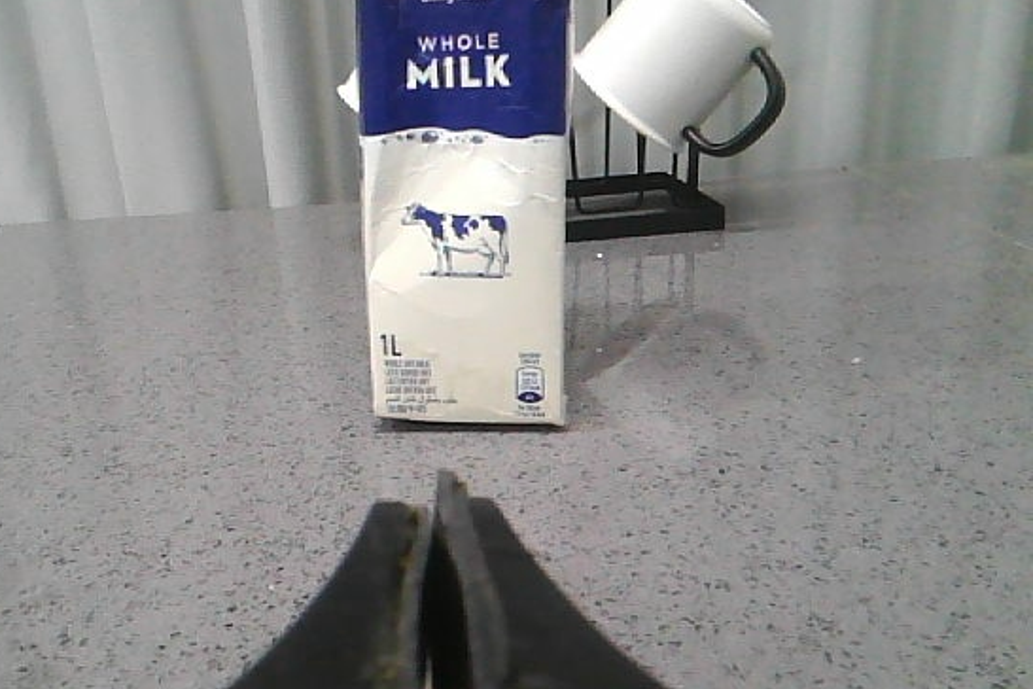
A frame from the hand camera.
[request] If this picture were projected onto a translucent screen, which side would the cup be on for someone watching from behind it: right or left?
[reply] Left
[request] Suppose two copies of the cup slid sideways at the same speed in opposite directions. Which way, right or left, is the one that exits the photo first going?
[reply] Right
